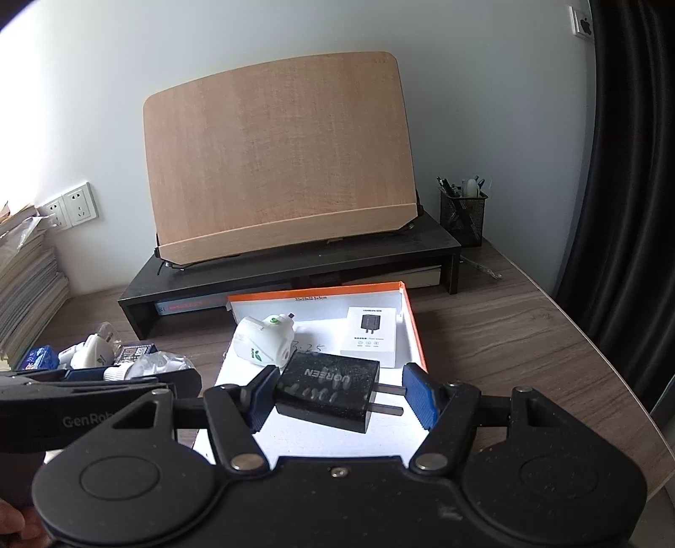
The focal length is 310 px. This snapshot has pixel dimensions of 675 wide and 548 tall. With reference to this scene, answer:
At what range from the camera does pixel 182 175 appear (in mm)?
387

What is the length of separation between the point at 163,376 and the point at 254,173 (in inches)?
12.96

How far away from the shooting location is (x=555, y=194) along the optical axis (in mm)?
589

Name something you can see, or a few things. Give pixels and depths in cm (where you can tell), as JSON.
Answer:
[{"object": "mesh pen cup", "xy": [462, 215]}, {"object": "black charger", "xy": [327, 390], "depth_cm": 12.3}]

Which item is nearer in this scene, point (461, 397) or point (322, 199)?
point (461, 397)

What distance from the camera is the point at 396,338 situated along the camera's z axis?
34.7 cm

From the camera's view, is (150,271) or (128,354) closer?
(128,354)

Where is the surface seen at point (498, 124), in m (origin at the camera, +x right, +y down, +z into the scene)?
(0.315, -0.338, 0.499)

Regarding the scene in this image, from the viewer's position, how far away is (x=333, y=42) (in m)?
0.402

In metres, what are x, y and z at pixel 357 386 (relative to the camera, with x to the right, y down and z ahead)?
(0.007, 0.037, 0.124)

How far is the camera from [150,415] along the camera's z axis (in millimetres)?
77

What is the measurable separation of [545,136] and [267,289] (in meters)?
0.649

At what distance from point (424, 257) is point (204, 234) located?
30.5 cm

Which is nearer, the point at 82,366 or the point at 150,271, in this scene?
the point at 82,366

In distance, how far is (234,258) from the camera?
0.429 meters

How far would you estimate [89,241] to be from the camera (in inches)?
20.57

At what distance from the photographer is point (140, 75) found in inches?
14.78

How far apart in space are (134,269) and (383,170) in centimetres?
54.2
